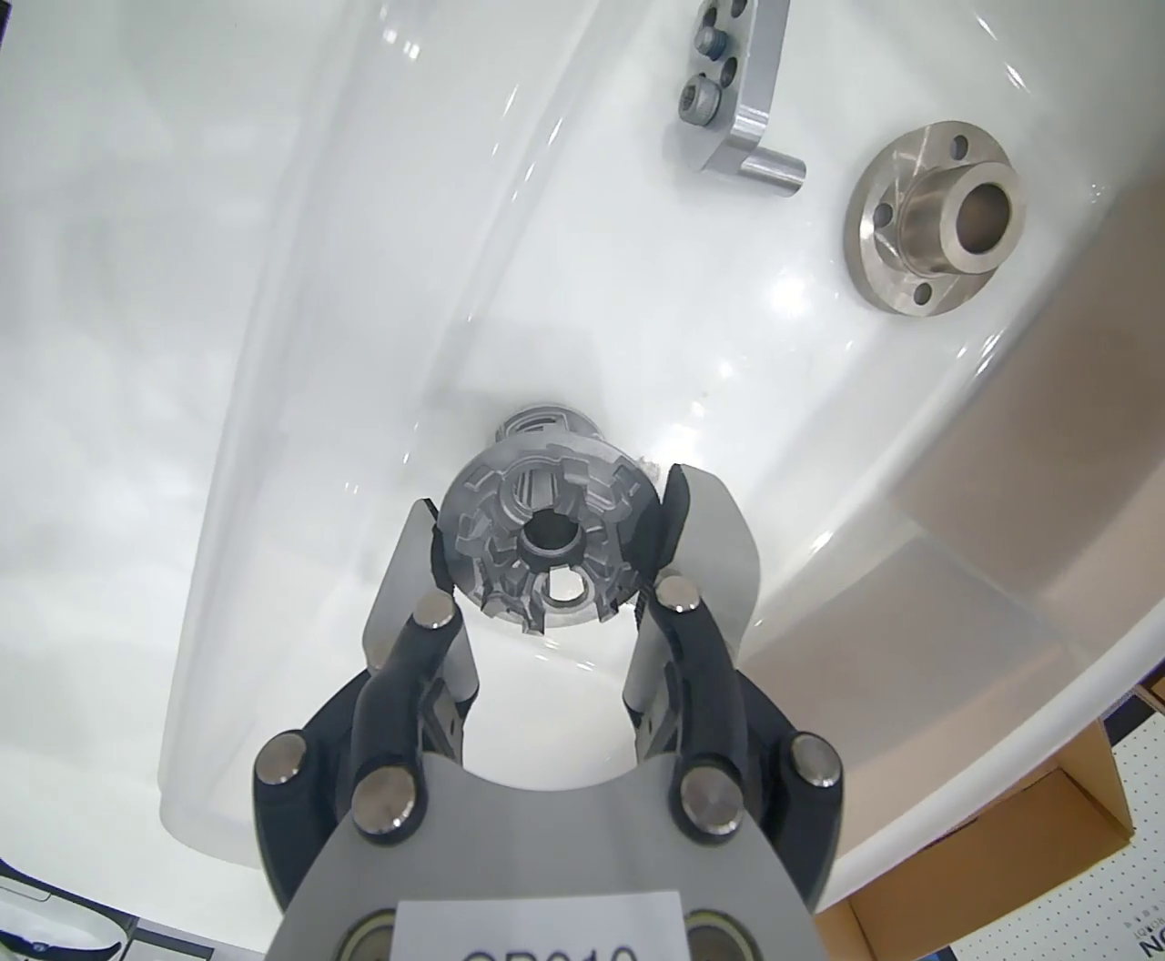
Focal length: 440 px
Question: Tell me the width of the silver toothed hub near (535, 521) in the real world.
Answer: 0.054 meters

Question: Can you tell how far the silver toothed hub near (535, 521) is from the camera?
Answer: 0.113 meters

